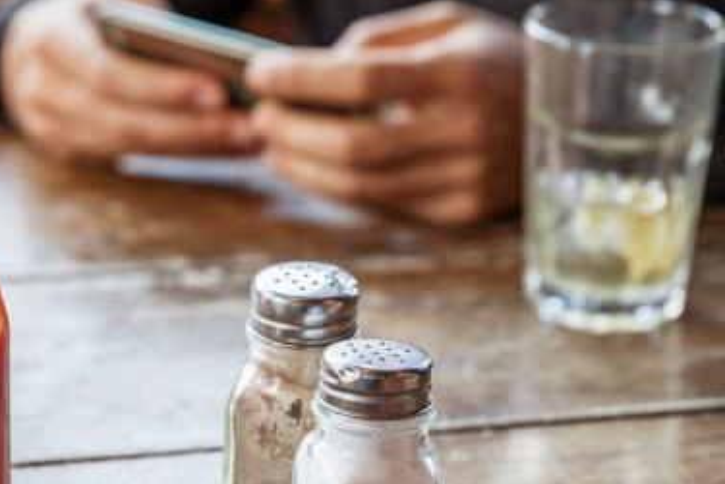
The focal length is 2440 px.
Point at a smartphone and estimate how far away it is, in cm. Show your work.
Position in the image: (180, 41)
Edges: (93, 12), (285, 45)
Apparent size = √((285 − 93)² + (45 − 12)²) = 195 px
Real size ≈ 10.2 cm
Depth = focal length × real size ÷ apparent size = 2440 × 10.2 ÷ 195 = 127.6 cm
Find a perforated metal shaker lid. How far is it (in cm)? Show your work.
Position in the image: (304, 304)
Edges: (254, 306), (358, 299)
Apparent size = √((358 − 254)² + (306 − 299)²) = 104 px
Real size ≈ 3.4 cm
Depth = focal length × real size ÷ apparent size = 2440 × 3.4 ÷ 104 = 79.8 cm
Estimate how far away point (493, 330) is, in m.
1.052
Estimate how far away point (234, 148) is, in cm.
126.9
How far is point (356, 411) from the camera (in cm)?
74.3
